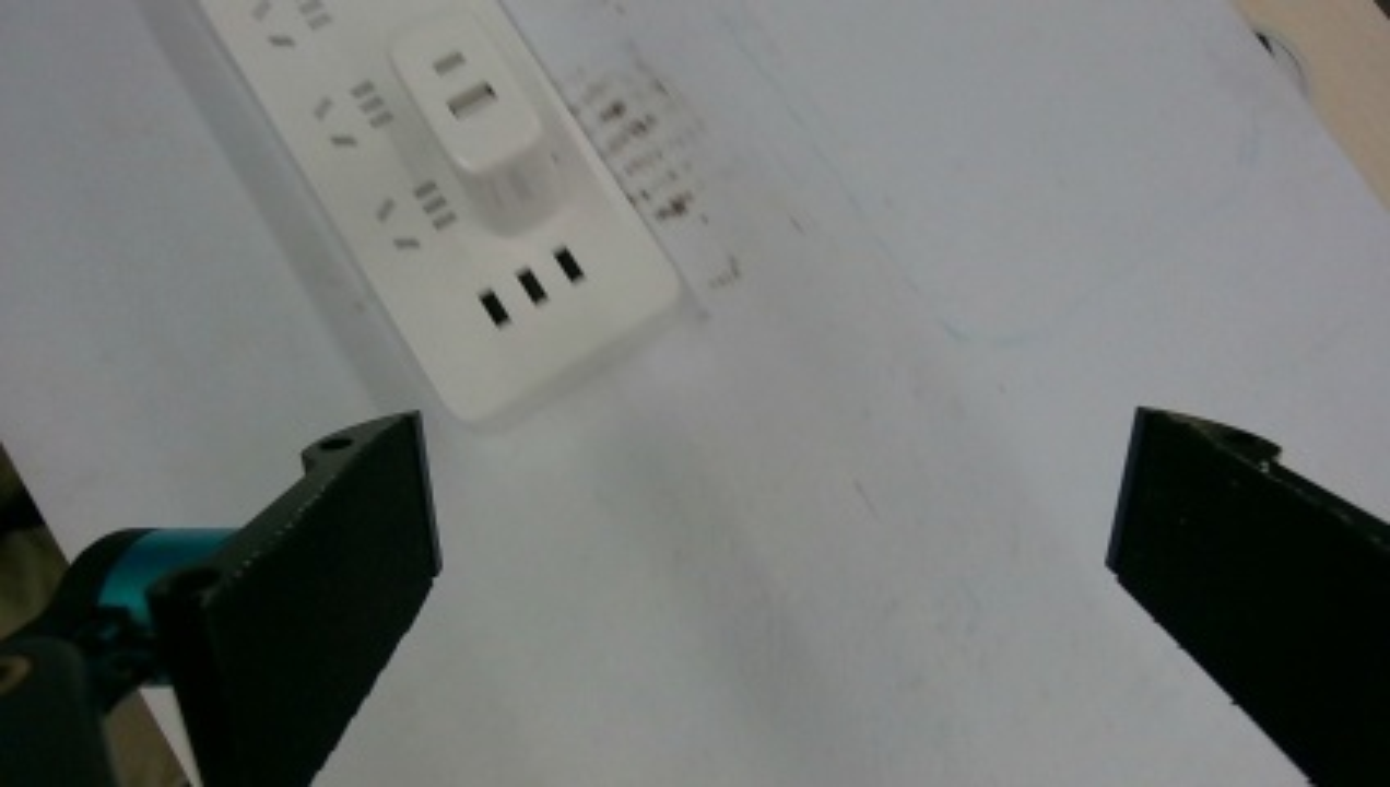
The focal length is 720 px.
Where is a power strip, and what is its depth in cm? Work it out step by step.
Position in the image: (519, 270)
Edges: (335, 223), (549, 82)
Span in the image = √((549 − 335)² + (223 − 82)²) = 256 px
Physical span ≈ 8.5 cm
Depth = focal length × physical span ÷ span in the image = 720 × 8.5 ÷ 256 = 23.9 cm
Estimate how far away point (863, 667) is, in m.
0.25
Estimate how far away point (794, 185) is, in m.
0.28
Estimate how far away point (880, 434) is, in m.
0.26
